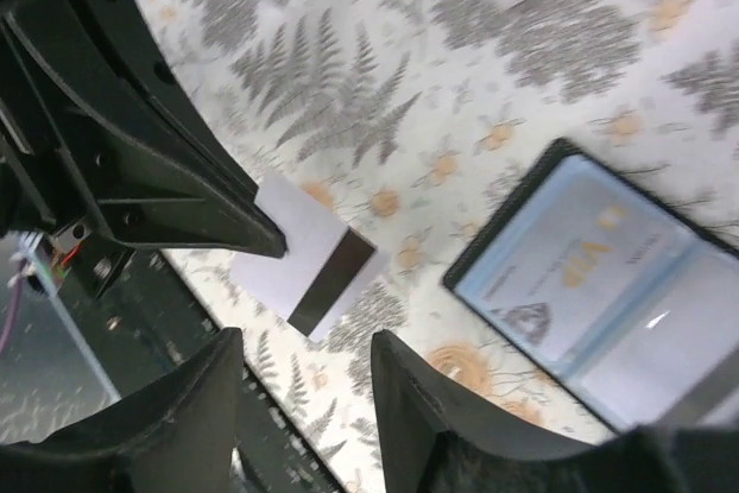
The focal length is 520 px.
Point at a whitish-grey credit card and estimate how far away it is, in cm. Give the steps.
Pixel: (588, 241)
Edge pixels: (508, 336), (634, 192)
Span in pixels = √((634 - 508)² + (336 - 192)²) = 191 px
Real span ≈ 9.6 cm
Depth = focal length × real span / span in pixels = 520 × 9.6 / 191 = 26.1 cm
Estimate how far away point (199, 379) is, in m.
0.101
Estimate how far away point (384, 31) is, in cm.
33.2
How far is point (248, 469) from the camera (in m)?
0.378
